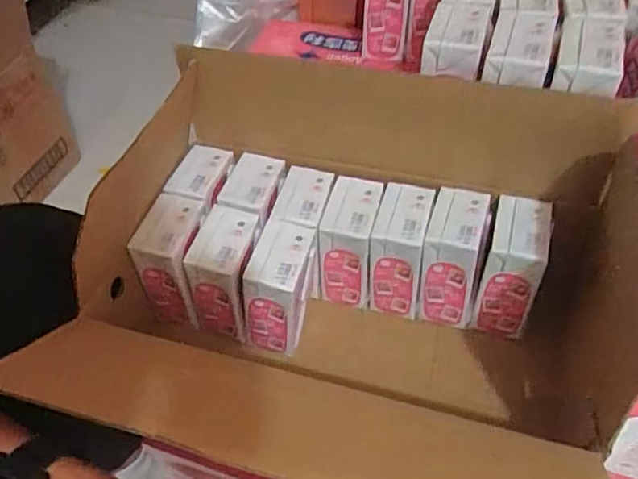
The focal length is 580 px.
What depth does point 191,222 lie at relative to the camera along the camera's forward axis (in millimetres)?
473

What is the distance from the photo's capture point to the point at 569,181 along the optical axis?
17.91 inches

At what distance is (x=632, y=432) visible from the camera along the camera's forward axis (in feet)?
1.282

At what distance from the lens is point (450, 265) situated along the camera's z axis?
1.541 feet

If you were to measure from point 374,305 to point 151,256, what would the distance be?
0.679 feet

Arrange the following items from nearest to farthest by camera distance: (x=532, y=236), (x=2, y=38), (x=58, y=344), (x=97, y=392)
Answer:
(x=97, y=392), (x=58, y=344), (x=532, y=236), (x=2, y=38)

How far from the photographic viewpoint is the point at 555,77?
406 mm

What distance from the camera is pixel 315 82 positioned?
452mm

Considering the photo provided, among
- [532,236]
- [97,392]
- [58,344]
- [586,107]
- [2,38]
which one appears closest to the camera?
[97,392]

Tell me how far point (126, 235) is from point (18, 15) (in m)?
0.790

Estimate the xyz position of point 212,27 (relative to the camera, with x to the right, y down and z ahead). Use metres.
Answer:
(-0.122, -0.243, 0.652)

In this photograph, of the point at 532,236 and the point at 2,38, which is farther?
the point at 2,38

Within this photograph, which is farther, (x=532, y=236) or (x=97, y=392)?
(x=532, y=236)

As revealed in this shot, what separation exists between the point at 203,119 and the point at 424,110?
19.0 centimetres

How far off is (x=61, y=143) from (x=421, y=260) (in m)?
0.884

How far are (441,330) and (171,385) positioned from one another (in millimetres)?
274

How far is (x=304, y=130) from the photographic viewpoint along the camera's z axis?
1.627 ft

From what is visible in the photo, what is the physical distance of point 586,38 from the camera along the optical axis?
412 mm

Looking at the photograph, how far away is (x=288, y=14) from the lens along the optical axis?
67.3 cm

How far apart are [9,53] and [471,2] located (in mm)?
947

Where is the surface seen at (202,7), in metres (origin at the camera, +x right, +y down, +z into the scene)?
(-0.128, -0.254, 0.626)

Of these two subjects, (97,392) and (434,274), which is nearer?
(97,392)

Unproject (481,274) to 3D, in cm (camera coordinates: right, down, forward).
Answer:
(12.9, 2.8, 46.8)
